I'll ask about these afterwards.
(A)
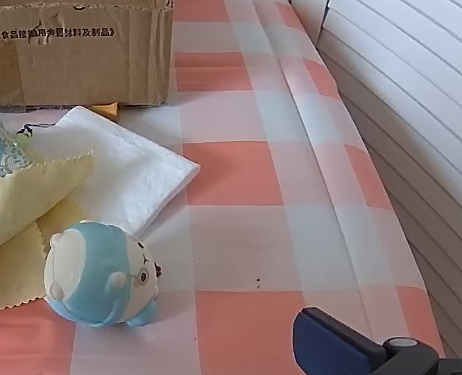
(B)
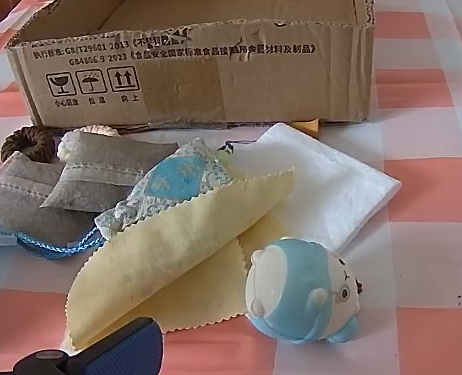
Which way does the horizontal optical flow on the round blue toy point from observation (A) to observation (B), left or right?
right

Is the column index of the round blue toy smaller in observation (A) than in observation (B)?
yes

